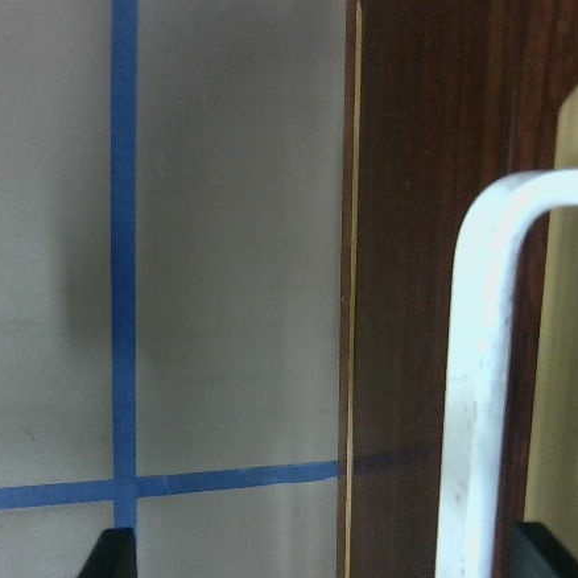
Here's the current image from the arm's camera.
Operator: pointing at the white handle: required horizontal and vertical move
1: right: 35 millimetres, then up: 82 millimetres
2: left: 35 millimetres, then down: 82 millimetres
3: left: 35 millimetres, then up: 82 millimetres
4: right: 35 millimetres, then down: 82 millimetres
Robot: 1
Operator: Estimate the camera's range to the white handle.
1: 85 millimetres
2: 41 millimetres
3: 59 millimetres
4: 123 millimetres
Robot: 4
